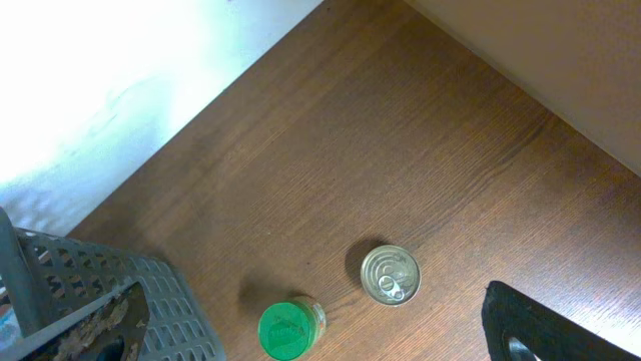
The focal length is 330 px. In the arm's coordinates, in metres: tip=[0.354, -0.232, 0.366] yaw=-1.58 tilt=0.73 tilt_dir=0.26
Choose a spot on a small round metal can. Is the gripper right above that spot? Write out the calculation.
Small round metal can: pixel (391, 271)
Going straight down, the gripper lands at: (380, 275)
Gap right in the image ~ 0.014 m
Gap up in the image ~ 0.006 m
Image right, in the arm's axes = (cos(yaw), sin(yaw)) = (cos(-1.58), sin(-1.58)) = (-0.009, -1.000)
Image up, in the arm's axes = (-sin(yaw), cos(yaw)) = (1.000, -0.009)
Move = gap right * image right + gap up * image up = 0.014 * (-0.009, -1.000) + 0.006 * (1.000, -0.009) = (0.006, -0.014) m
Goal = tip + move = (0.354, -0.232) + (0.006, -0.014) = (0.360, -0.246) m
Distance to move = sqrt(0.006**2 + (-0.014)**2) = 0.015 m
Lined up (within 0.02 m)? 0.015 < 0.02, so yes
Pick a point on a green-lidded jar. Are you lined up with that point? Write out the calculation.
Green-lidded jar: pixel (292, 325)
Going straight down, the gripper lands at: (380, 275)
Gap right in the image ~ -0.099 m
Gap up in the image ~ -0.057 m
Image right, in the arm's axes = (cos(yaw), sin(yaw)) = (cos(-1.58), sin(-1.58)) = (-0.009, -1.000)
Image up, in the arm's axes = (-sin(yaw), cos(yaw)) = (1.000, -0.009)
Move = gap right * image right + gap up * image up = -0.099 * (-0.009, -1.000) + (-0.057) * (1.000, -0.009) = (-0.056, 0.100) m
Goal = tip + move = (0.354, -0.232) + (-0.056, 0.100) = (0.298, -0.132) m
Distance to move = sqrt((-0.056)**2 + 0.100**2) = 0.115 m
Lined up (within 0.02 m)? 0.115 >= 0.02, so no
